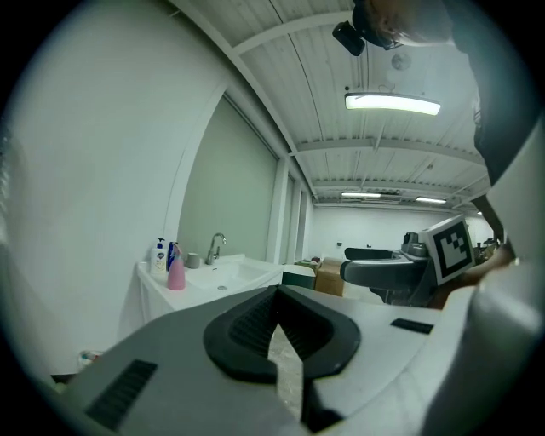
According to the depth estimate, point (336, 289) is 2.23 meters from the camera.
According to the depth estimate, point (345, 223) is 4.34 meters from the camera.
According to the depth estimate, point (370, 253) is 0.21 meters from the camera.
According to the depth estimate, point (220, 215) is 1.24 meters from the camera.
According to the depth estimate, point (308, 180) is 3.51 meters from the camera.
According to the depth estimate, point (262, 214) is 2.02 meters from the camera.
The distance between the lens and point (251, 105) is 1.31 meters.
